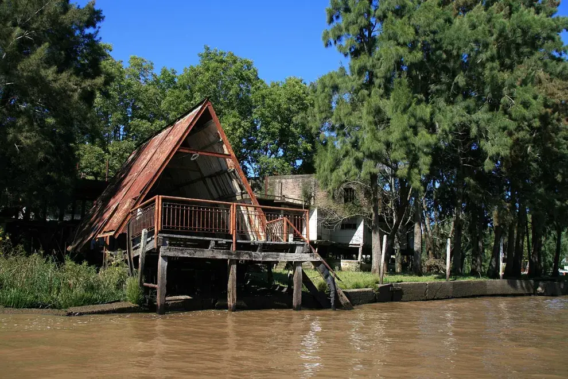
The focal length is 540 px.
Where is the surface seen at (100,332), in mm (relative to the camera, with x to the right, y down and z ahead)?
(-3233, 2515, 9445)

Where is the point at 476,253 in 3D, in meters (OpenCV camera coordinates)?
(11.66, 3.87, 32.44)

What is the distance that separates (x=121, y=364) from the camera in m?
7.09

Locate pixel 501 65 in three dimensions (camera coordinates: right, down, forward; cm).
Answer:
(1021, -580, 2512)

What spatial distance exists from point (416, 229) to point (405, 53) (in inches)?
336

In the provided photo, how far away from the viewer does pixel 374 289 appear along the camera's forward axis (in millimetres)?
17328

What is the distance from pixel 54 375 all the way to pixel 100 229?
9.20 m

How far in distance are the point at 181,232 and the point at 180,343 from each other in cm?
738

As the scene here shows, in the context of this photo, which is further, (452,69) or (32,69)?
(452,69)

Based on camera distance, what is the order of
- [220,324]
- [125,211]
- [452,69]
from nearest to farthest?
[220,324], [125,211], [452,69]

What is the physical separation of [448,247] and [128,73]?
1093 inches

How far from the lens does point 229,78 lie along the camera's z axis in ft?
128

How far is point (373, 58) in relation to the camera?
73.6ft

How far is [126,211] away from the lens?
574 inches

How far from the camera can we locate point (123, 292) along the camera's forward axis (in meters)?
12.4

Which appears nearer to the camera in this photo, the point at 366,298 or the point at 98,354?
the point at 98,354

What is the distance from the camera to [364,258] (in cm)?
3628

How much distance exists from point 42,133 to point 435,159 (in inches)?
705

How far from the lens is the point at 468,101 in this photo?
24.0 meters

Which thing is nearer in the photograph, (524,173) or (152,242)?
(152,242)

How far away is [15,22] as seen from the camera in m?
16.8

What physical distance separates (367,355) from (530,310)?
11815 millimetres

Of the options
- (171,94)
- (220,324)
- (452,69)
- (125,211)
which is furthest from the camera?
(171,94)
